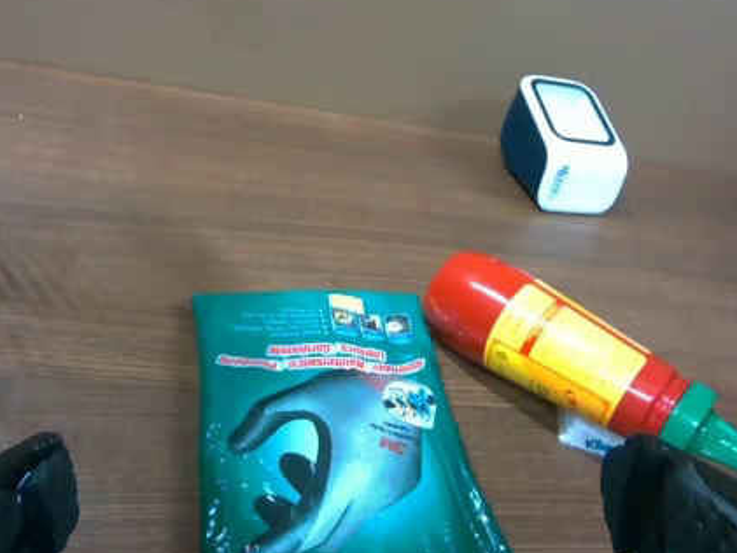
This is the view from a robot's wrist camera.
In reality, the white barcode scanner is 110 millimeters wide.
In reality, the printed label at pixel (554, 350) is 50 millimeters wide.
Tip to tip, the printed label at pixel (554, 350) measures about 72 millimeters.
In camera coordinates, the white barcode scanner has a depth of 506 millimeters.
